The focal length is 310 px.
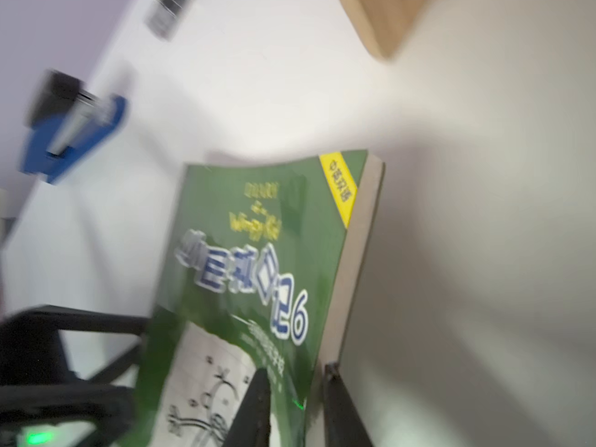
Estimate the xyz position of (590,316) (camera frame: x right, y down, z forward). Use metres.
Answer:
(0.092, 0.027, 0.100)

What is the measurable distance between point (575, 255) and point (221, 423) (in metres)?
0.166

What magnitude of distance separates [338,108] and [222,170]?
0.275ft

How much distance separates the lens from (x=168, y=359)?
0.647 ft

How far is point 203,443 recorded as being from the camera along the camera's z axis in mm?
166

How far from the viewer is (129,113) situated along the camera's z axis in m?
0.335

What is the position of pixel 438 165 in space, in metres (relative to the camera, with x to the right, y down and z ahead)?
(0.060, -0.024, 0.133)

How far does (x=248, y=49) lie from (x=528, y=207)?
209 millimetres

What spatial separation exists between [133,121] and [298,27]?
21.6 cm

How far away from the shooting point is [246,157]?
0.675 feet

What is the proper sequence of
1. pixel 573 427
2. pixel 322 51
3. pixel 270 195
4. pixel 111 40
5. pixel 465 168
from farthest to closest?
pixel 111 40 > pixel 322 51 > pixel 270 195 > pixel 465 168 > pixel 573 427

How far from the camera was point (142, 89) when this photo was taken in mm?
329

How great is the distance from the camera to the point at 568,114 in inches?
4.41

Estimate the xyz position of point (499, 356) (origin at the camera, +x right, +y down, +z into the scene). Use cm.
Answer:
(7.0, 4.3, 11.1)

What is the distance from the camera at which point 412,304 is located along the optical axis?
0.129 m

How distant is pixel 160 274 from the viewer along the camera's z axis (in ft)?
0.745

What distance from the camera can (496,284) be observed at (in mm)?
115

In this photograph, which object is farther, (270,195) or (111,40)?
(111,40)

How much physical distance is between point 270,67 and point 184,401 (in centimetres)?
20.7

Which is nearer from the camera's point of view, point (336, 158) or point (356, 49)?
point (336, 158)

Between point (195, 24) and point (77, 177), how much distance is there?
239 millimetres

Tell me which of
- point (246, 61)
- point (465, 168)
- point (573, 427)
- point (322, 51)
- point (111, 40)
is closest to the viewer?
point (573, 427)

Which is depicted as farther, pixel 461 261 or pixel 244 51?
pixel 244 51
